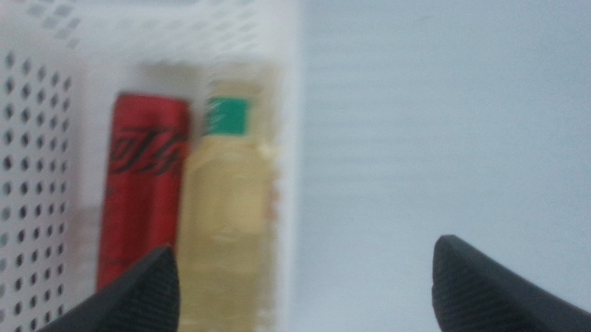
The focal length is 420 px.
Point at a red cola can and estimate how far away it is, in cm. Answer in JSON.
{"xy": [143, 188], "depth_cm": 29.0}
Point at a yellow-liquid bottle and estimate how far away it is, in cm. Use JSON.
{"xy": [229, 212], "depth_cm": 30.1}
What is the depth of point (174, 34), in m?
0.276
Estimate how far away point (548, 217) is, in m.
0.360
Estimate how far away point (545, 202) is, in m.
0.361
